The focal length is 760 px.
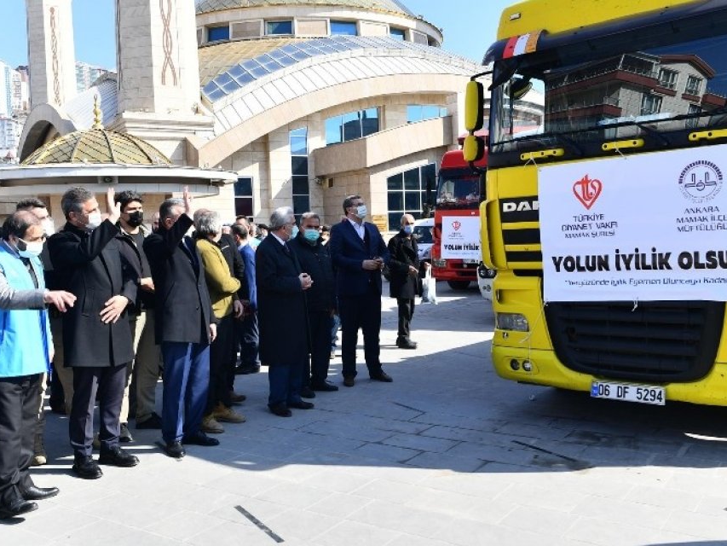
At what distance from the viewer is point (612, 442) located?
577 cm

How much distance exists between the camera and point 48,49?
40691mm

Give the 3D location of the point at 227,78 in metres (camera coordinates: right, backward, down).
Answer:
(-6.38, -35.55, -9.11)

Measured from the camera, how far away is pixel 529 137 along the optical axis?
6057 millimetres

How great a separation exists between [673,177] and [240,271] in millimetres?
4376

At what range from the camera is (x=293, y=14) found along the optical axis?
45120mm

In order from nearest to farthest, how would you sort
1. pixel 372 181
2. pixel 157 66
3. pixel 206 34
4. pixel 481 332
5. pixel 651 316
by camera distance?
1. pixel 651 316
2. pixel 481 332
3. pixel 157 66
4. pixel 372 181
5. pixel 206 34

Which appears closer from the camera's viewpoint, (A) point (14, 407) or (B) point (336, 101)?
(A) point (14, 407)

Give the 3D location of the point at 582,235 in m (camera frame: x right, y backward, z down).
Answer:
(1.68, -5.78, -0.28)

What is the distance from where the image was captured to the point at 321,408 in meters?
7.23

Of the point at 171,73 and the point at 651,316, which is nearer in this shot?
the point at 651,316

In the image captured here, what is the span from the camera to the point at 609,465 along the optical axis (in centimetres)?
522

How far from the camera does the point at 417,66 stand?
3659cm

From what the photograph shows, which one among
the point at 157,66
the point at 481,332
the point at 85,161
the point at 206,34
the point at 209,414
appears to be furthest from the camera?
the point at 206,34

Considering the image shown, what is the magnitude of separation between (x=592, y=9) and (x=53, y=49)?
40740mm

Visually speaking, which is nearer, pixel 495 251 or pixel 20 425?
pixel 20 425

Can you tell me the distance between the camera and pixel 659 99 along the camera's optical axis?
5414 millimetres

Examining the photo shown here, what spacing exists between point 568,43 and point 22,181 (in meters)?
16.2

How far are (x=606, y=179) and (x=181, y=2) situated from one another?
23.5 meters

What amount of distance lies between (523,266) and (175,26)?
22.8m

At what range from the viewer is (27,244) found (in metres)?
4.81

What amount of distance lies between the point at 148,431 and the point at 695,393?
14.6 feet

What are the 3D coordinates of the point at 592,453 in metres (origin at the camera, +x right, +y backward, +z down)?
(1.67, -5.51, 1.32)
